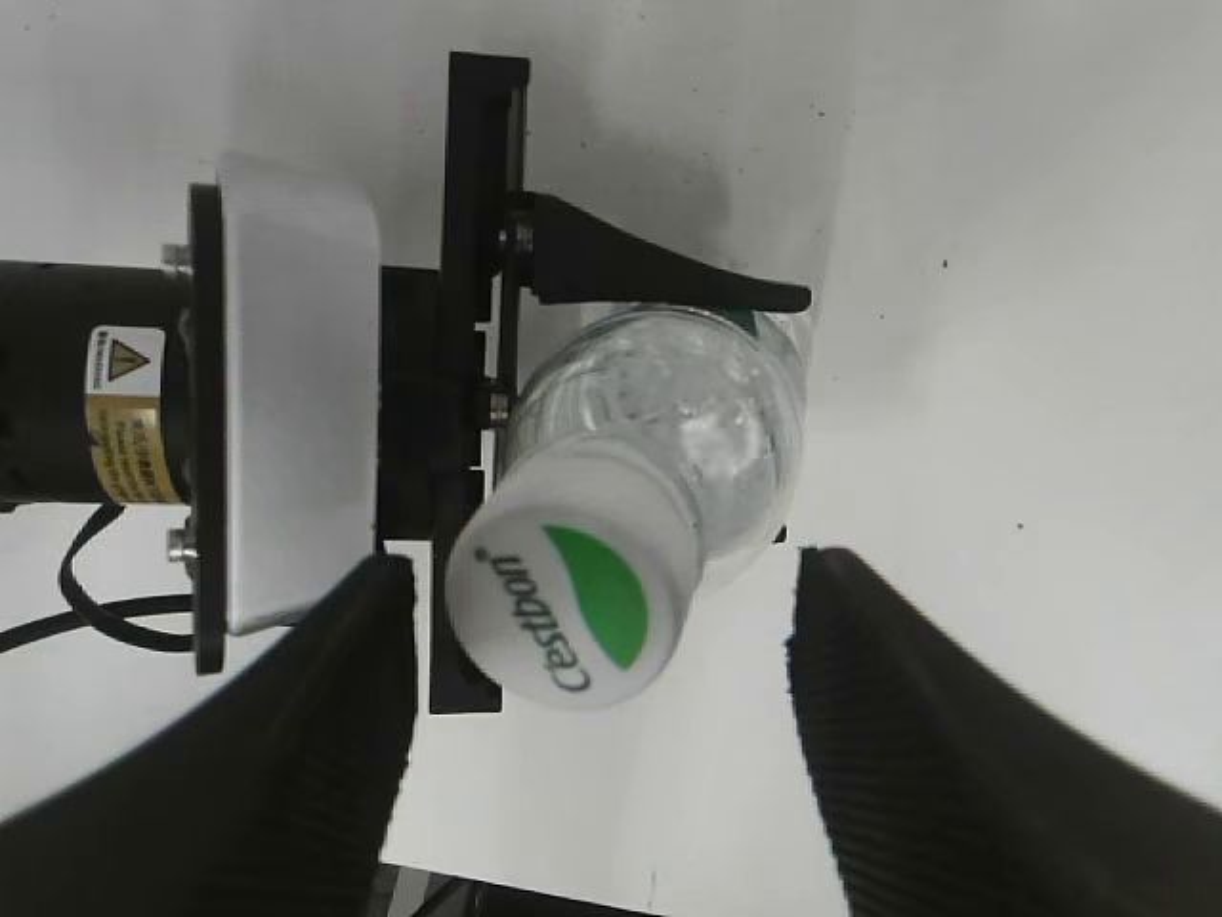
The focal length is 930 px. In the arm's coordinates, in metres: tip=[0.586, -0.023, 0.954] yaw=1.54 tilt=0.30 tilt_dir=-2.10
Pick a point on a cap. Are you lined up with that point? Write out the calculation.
Cap: pixel (571, 593)
Spot straight below the gripper: (607, 618)
Gap right in the picture ~ -0.003 m
Gap up in the picture ~ 0.005 m
Picture right, in the arm's axes = (cos(yaw), sin(yaw)) = (cos(1.54), sin(1.54)) = (0.031, 1.000)
Picture up, in the arm's axes = (-sin(yaw), cos(yaw)) = (-1.000, 0.031)
Move = gap right * picture right + gap up * picture up = -0.003 * (0.031, 1.000) + 0.005 * (-1.000, 0.031) = (-0.005, -0.003) m
Goal = tip + move = (0.586, -0.023) + (-0.005, -0.003) = (0.581, -0.026) m
Length of the move = sqrt((-0.005)**2 + (-0.003)**2) = 0.006 m
Lined up (within 0.02 m)? 0.006 < 0.02, so yes
